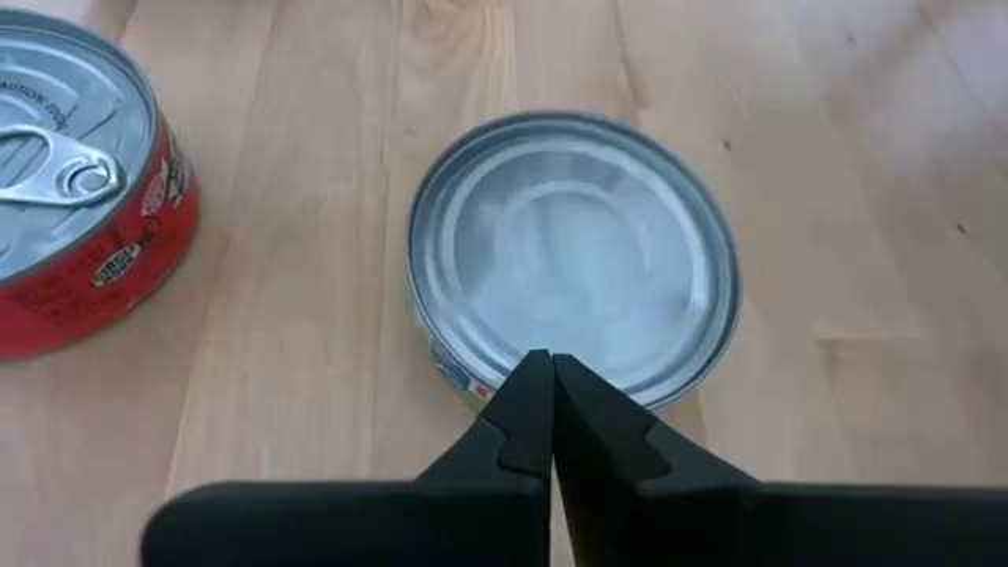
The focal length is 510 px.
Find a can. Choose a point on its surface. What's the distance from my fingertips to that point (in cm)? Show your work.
Where the fingertips would meet: pixel (557, 373), depth ~ 10.9 cm
Can: pixel (65, 95), depth ~ 10.8 cm
Ahead = object depth - fingertip depth = 10.8 - 10.9 = -0.1 cm
Right of the fingertips ~ -10.6 cm
Down from the fingertips ~ -5.9 cm
Straight-line distance = sqrt(ahead**2 + right**2 + down**2) = sqrt((-0.1)**2 + (-10.6)**2 + (-5.9)**2) = 12.1 cm
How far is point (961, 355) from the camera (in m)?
0.161
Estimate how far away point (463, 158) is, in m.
0.123
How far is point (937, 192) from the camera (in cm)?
19.0
